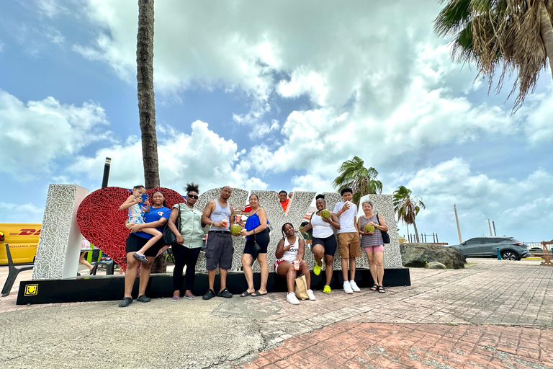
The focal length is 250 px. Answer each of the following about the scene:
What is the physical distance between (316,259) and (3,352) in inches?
163

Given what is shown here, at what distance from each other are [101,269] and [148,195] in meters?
7.33

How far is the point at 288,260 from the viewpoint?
4.55m

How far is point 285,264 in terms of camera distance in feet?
14.6

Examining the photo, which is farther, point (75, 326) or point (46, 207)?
point (46, 207)

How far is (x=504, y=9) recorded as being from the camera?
22.2 ft

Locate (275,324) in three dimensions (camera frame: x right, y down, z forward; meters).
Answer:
(-0.01, 1.60, 2.89)

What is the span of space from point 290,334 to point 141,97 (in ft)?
18.9

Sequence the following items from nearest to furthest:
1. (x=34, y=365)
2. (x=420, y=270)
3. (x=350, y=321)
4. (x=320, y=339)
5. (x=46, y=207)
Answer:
(x=34, y=365)
(x=320, y=339)
(x=350, y=321)
(x=46, y=207)
(x=420, y=270)

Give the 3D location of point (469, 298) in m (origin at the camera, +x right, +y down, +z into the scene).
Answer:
(3.41, 2.01, 4.45)

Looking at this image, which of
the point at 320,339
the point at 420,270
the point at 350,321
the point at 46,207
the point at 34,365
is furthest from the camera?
the point at 420,270

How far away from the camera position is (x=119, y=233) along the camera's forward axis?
15.1 feet

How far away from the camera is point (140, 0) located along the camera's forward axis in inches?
244

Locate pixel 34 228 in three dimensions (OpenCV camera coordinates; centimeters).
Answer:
(-1191, 218, 1242)

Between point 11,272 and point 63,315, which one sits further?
point 11,272

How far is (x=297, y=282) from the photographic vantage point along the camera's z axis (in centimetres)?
426

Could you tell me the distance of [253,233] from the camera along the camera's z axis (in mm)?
4508

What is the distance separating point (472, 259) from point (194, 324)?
63.5ft

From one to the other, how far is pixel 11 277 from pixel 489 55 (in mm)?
12022

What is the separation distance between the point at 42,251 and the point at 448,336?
233 inches

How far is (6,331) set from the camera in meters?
2.63

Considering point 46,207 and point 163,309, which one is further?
point 46,207

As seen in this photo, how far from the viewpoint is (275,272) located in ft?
16.0
